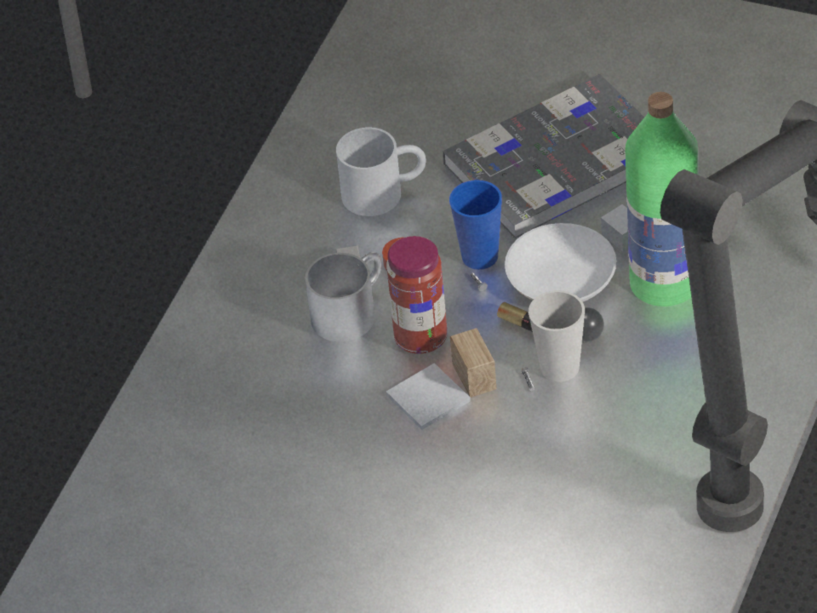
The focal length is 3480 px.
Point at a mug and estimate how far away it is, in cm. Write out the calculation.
Location: (342, 295)
Opposite edges: (343, 253), (343, 340)
Size in pixels = 340 - 253 = 87 px
Real size ≈ 11.0 cm
Depth = focal length · real size / size in pixels = 3480 · 11.0 / 87 = 440.0 cm
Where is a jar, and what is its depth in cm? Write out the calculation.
Location: (416, 295)
Opposite edges: (389, 297), (444, 292)
Size in pixels = √((444 - 389)² + (297 - 292)²) = 55 px
Real size ≈ 6.7 cm
Depth = focal length · real size / size in pixels = 3480 · 6.7 / 55 = 423.9 cm
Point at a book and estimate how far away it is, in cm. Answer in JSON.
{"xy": [551, 154], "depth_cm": 451.2}
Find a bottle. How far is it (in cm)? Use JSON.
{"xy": [645, 190], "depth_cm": 420.7}
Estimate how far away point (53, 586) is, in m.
4.103
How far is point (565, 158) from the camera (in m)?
4.505
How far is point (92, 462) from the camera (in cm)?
423.2
